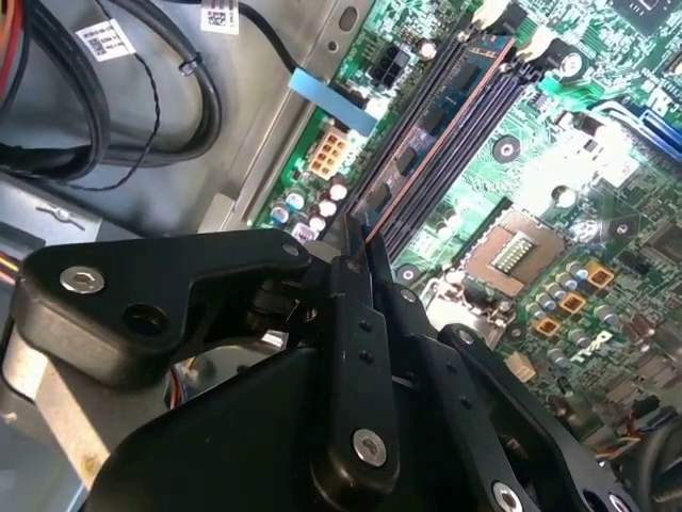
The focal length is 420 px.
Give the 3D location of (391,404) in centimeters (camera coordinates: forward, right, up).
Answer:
(7.3, 0.9, -2.6)

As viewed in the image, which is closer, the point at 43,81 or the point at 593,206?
the point at 43,81

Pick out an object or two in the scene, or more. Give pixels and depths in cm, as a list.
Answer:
- ram (426, 118): 16.1 cm

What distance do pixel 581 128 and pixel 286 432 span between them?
7.02 inches

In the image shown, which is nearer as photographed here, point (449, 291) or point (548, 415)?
point (548, 415)

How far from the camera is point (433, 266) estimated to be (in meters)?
0.212

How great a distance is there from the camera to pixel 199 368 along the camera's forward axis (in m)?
0.260

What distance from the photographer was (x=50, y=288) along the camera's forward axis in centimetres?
6.4

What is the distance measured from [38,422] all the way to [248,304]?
4.7 centimetres

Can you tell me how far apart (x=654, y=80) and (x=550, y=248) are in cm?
8.0

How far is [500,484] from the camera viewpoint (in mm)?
66

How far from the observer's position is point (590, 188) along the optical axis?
0.192 m

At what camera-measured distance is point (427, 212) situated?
0.191 metres

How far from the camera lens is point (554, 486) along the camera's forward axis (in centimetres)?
8.0

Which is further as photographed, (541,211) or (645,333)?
(645,333)

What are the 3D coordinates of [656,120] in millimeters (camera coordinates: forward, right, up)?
(166, 127, 54)

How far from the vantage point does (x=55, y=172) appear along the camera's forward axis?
16.9 cm

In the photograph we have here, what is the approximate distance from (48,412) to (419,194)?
0.508ft
